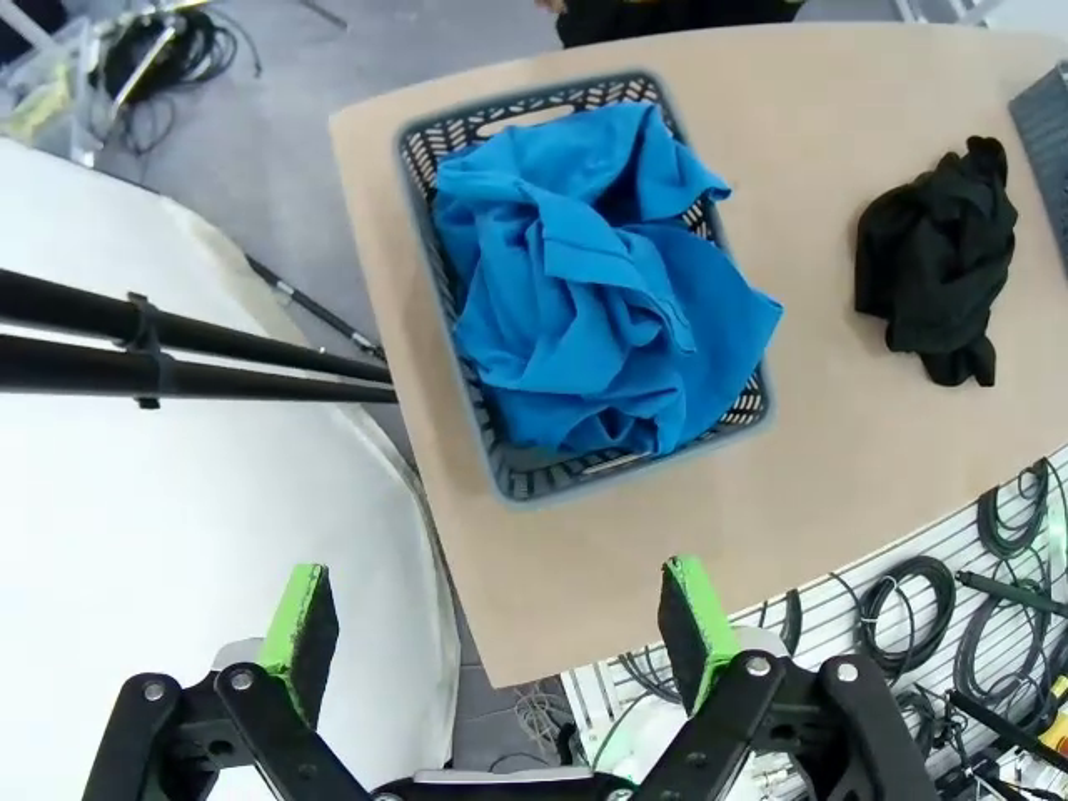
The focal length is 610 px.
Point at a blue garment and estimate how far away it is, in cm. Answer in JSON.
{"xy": [601, 284], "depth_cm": 37.6}
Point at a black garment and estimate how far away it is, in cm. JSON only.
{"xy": [938, 257], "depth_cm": 48.2}
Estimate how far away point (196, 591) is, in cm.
55.2
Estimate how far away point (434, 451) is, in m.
0.547
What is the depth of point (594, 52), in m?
0.555
